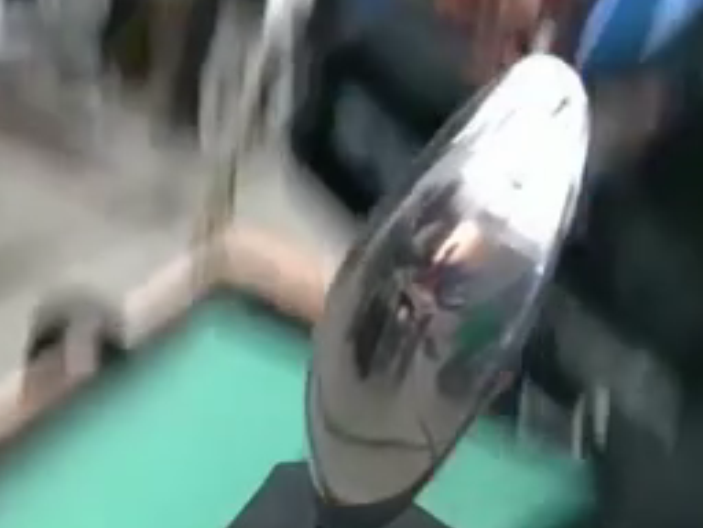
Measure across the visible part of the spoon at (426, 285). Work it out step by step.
Real size ≈ 1.5 cm
Edge pixels: (347, 256), (530, 324)
Size in pixels = √((530 - 347)² + (324 - 256)²) = 195 px
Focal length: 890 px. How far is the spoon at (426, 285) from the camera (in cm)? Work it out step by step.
Depth = focal length × real size / size in pixels = 890 × 1.5 / 195 = 6.8 cm
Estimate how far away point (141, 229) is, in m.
3.051
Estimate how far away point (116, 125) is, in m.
3.933
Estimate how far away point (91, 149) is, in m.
3.597
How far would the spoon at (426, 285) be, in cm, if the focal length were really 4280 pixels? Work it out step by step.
Depth = focal length × real size / size in pixels = 4280 × 1.5 / 195 = 32.9 cm
